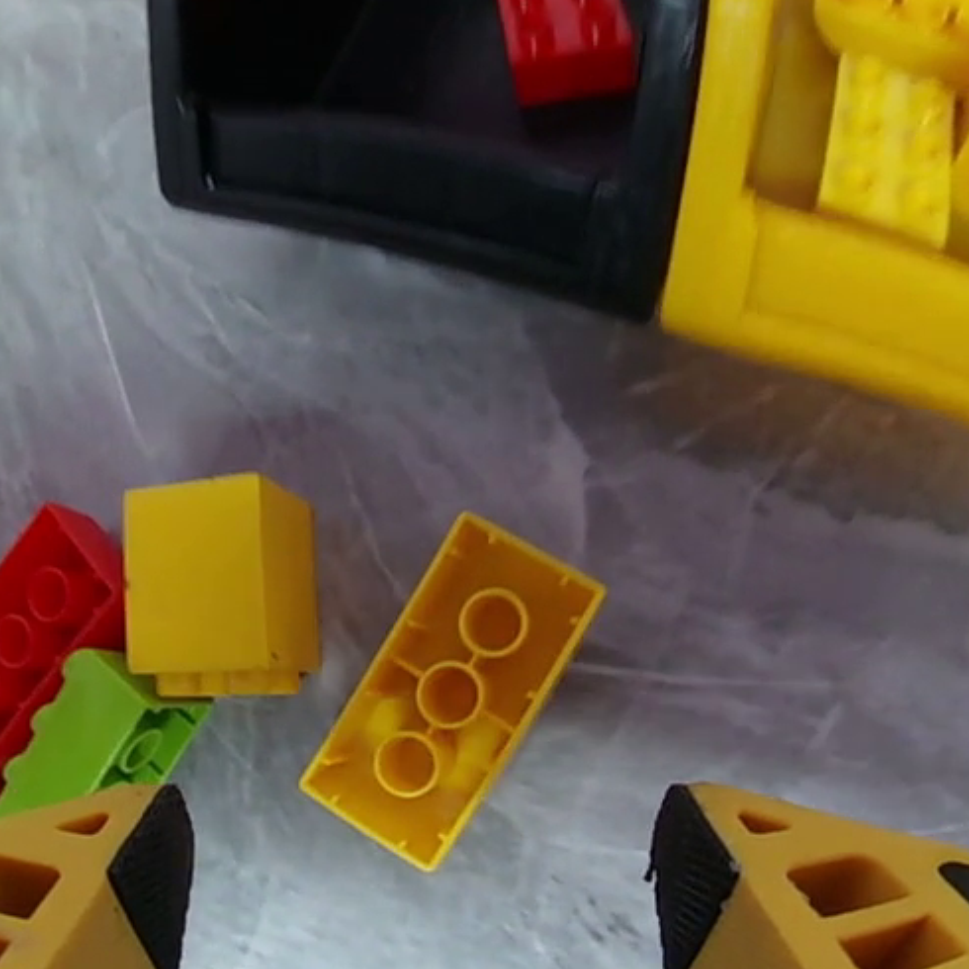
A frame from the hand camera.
If columns are counted from the image's left edge, is the yellow lego @ (451,695)'s column number minus the yellow brick @ (890,139)'s positive or negative?
Negative.
Which half of the photo would a careless crop have to discard to lose the part of the black bin @ (331,64), right or left?
Left.
To help a person at the camera spot the yellow brick @ (890,139), should I tell them it's left or right of the yellow lego @ (451,695)?
Right.
